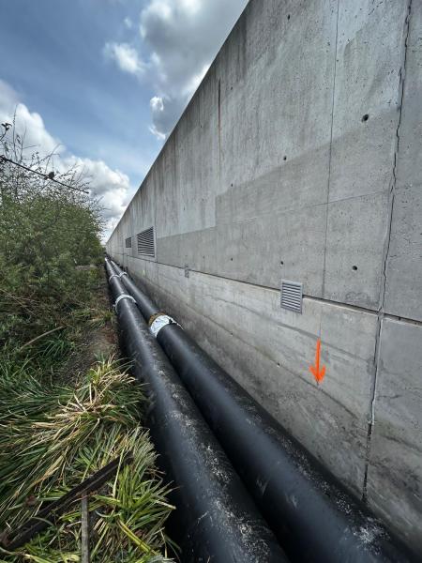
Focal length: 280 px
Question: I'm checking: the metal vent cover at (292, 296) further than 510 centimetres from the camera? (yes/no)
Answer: No.

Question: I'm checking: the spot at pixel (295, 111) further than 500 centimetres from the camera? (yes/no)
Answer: No.

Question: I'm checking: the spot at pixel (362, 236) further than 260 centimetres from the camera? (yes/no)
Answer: No.

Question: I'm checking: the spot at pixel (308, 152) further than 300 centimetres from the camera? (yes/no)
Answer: No.

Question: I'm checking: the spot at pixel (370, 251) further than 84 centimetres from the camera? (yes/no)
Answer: Yes.

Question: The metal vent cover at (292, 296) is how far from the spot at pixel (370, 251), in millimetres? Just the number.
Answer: 819

